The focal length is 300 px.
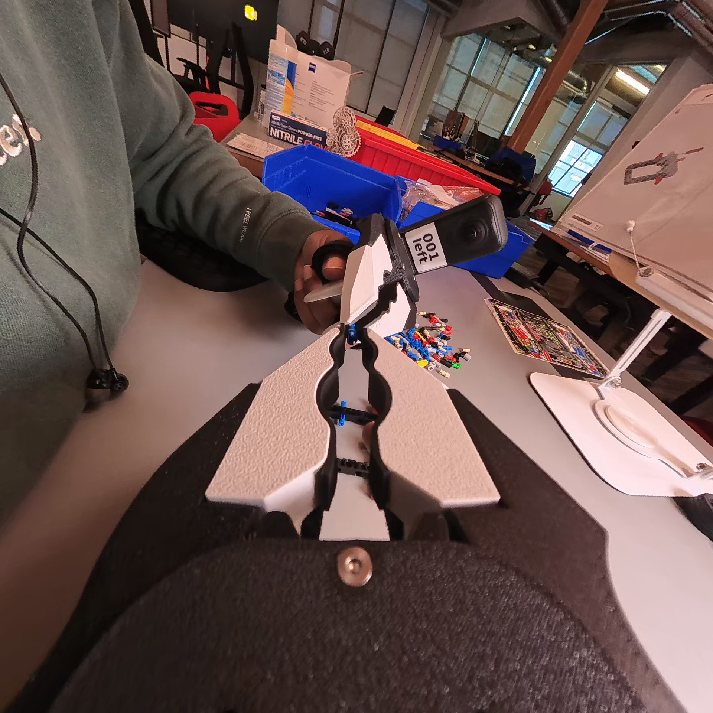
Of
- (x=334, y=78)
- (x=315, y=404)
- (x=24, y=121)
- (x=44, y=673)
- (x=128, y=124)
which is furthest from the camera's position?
(x=334, y=78)

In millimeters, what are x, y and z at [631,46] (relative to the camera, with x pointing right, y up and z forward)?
(3538, 3992, 3849)

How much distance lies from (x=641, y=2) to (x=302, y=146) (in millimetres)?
4698

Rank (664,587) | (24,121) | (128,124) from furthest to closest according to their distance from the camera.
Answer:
(128,124) > (664,587) > (24,121)

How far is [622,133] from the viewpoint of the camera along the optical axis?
3900 millimetres

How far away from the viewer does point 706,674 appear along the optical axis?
195mm

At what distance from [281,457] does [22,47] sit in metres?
0.245

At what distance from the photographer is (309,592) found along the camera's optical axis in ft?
0.152

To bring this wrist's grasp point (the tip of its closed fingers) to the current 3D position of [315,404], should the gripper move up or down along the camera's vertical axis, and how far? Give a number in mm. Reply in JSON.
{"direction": "down", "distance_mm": 29}

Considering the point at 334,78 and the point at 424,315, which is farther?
the point at 334,78

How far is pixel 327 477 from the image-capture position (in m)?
0.072

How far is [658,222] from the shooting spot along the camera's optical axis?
34.9 cm

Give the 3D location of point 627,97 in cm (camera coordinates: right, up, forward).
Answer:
(412.5, 395.5, 456.1)

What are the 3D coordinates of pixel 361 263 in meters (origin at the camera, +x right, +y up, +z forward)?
(0.003, 0.055, 0.177)

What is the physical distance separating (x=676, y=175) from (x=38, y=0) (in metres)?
0.583

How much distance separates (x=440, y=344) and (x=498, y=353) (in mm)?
107

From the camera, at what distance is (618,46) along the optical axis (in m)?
3.980

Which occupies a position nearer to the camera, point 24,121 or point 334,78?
point 24,121

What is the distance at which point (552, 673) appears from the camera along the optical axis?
0.129 ft

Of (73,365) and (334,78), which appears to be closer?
(73,365)

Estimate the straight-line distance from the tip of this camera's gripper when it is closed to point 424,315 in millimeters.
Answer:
310

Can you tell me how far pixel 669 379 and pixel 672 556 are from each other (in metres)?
2.938

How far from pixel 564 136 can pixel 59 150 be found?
22.145 feet

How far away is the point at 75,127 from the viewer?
188 mm

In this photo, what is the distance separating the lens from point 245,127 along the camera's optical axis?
0.871 metres

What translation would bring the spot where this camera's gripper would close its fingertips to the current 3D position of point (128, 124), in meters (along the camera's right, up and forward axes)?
(-0.199, 0.188, 0.109)

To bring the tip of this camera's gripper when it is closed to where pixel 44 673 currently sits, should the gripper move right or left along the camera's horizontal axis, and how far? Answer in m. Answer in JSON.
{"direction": "left", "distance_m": 0.044}
